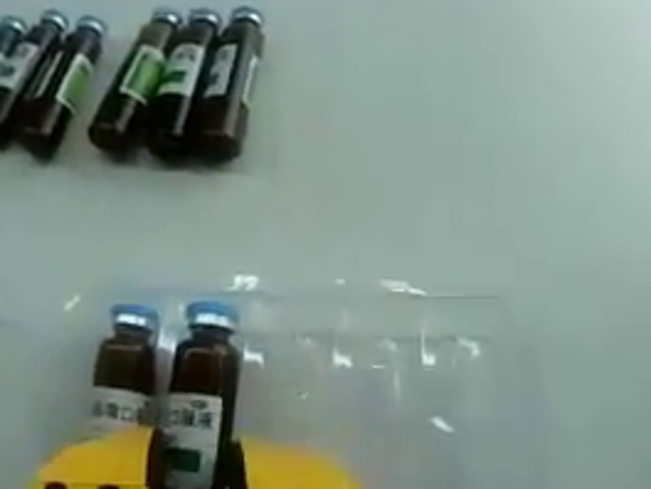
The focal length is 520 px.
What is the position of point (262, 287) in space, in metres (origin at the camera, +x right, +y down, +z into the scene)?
(-0.020, 0.014, 0.164)

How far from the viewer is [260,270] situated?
0.546ft

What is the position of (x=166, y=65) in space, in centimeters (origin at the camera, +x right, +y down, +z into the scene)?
(-6.1, -7.0, 18.8)

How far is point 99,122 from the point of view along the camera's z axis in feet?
0.567

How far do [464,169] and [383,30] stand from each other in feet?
0.245

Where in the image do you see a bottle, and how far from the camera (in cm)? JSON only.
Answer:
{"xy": [196, 403], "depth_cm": 11.4}

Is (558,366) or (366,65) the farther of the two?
(366,65)

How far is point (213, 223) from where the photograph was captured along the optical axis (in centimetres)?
17.2

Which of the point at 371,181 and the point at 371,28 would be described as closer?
the point at 371,181

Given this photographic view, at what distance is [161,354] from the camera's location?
0.488ft

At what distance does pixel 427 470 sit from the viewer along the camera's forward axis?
14.2cm

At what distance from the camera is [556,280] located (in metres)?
0.168

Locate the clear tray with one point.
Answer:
(388, 366)

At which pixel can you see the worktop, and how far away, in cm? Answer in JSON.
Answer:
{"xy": [583, 72], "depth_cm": 20.8}

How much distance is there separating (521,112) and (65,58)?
0.618ft

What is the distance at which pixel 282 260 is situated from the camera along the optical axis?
16.8 cm

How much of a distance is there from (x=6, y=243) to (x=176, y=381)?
3.97 inches

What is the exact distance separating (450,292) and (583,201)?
6.7cm

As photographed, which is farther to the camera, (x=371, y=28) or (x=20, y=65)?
(x=371, y=28)

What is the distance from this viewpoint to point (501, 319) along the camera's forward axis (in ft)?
0.530
